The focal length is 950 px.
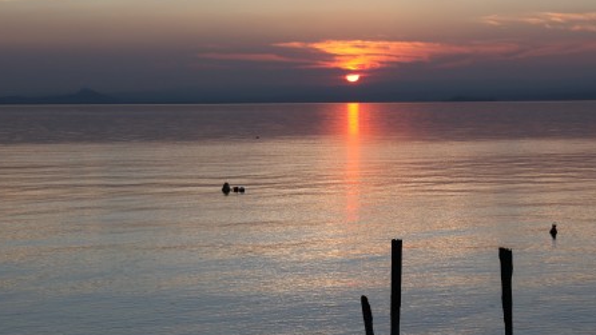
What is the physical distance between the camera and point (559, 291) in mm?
45824

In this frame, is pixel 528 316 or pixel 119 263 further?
pixel 119 263

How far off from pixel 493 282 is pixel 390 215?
89.3ft

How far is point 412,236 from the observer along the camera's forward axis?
63.5 meters

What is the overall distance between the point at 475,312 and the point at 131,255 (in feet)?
79.4

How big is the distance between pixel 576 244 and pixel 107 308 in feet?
97.8

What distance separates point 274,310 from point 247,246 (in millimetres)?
17790

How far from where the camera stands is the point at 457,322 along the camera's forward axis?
4050cm

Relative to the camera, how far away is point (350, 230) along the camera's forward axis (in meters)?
67.5

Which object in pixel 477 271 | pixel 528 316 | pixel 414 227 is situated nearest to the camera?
pixel 528 316

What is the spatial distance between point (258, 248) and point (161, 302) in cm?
1492

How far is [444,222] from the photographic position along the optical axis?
70.4m

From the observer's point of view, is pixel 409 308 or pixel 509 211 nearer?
pixel 409 308

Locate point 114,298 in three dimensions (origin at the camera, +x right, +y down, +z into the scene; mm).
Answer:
(-8803, 6286, 46698)

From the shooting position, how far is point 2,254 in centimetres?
5955

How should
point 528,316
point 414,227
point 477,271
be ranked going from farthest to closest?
point 414,227 → point 477,271 → point 528,316

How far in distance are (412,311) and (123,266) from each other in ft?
63.7

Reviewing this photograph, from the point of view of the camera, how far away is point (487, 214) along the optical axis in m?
73.6

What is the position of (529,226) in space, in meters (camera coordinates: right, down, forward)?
(16.45, 4.19, 66.72)

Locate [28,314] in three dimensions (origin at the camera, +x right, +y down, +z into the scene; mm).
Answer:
(-12044, 6579, 43854)

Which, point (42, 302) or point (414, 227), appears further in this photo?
point (414, 227)

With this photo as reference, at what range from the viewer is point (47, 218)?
249 ft

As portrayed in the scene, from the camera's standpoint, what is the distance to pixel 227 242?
206ft
